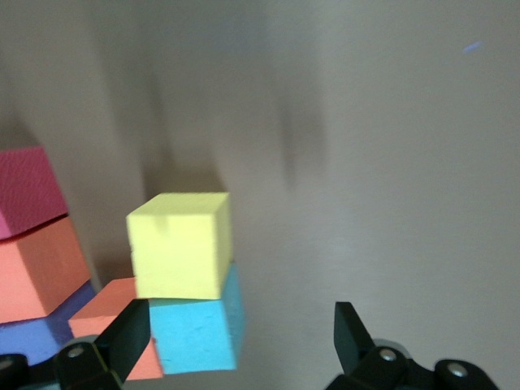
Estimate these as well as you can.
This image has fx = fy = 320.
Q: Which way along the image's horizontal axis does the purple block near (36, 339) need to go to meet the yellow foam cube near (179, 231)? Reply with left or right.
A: right
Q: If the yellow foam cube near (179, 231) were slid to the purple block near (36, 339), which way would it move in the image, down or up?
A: down
